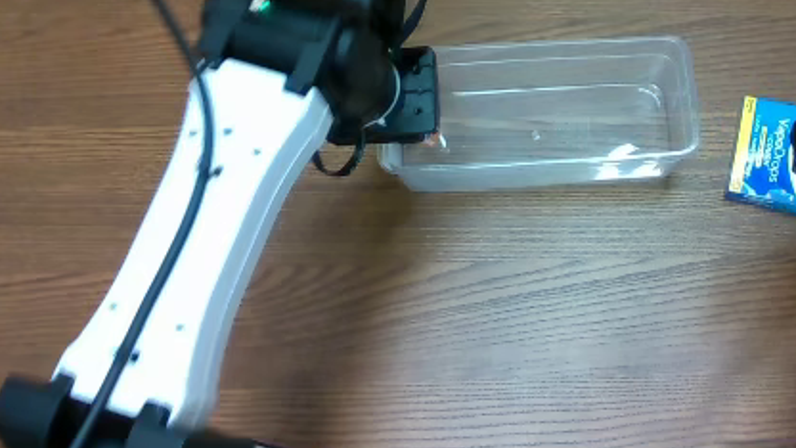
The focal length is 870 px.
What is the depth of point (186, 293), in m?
0.410
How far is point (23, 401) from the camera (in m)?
0.389
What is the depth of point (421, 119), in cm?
63.4
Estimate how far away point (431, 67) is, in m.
0.640
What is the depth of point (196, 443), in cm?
39.1
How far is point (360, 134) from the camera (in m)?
0.636
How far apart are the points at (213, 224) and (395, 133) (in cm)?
22.4
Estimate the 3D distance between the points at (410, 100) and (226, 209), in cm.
22.9
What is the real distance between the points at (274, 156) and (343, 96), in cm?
6.9
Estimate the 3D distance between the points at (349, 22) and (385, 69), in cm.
11.2
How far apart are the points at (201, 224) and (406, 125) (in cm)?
23.0
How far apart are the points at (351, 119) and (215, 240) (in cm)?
18.7
